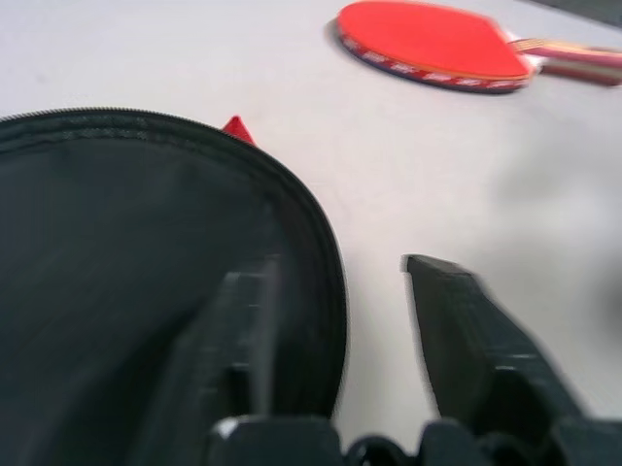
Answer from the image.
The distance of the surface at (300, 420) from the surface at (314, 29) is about 355 mm.
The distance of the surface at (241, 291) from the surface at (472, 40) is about 355 mm.
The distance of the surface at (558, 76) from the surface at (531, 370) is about 386 mm.
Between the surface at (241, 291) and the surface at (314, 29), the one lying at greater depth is the surface at (314, 29).
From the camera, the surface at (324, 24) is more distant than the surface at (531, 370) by 290 mm.
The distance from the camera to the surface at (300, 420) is 60 mm.
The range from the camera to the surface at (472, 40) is 334 mm.
